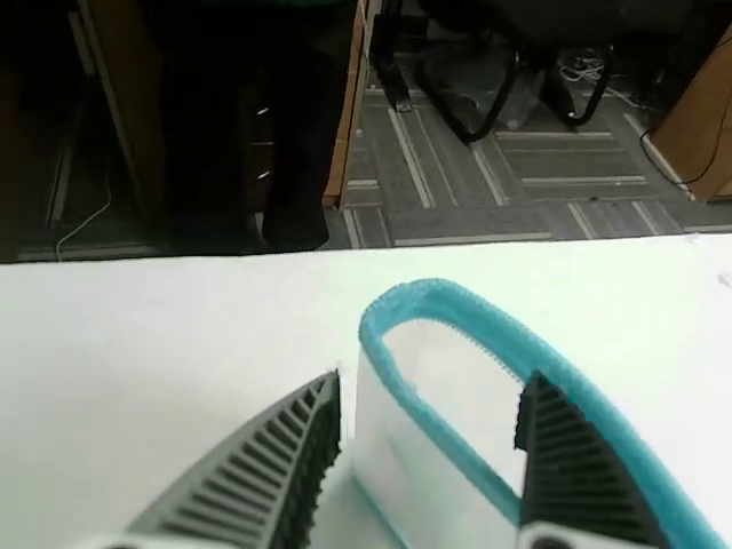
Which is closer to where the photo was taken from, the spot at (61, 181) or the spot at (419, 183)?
The spot at (61, 181)
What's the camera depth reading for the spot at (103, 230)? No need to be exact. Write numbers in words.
One hundred twenty-six centimetres
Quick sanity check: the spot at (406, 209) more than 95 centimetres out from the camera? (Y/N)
Y
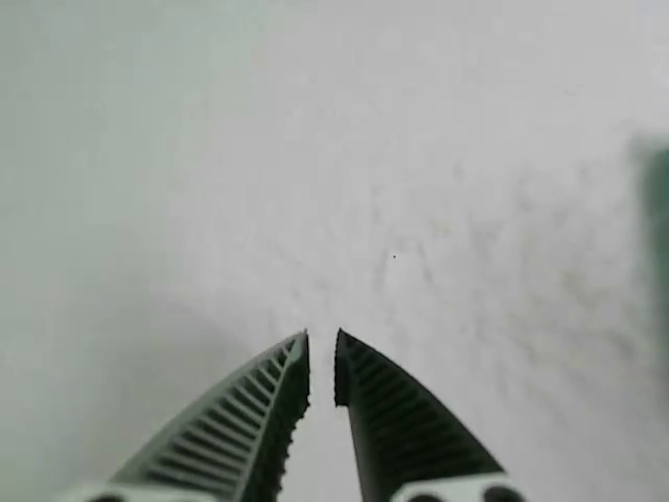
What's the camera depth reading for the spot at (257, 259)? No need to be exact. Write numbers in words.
Twenty-three centimetres
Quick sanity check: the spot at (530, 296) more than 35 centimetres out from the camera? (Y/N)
N
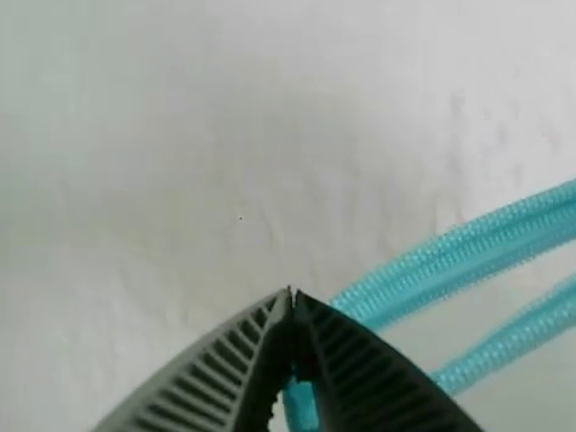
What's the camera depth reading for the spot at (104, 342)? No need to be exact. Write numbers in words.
Thirty centimetres
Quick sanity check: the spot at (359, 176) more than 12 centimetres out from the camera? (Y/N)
Y
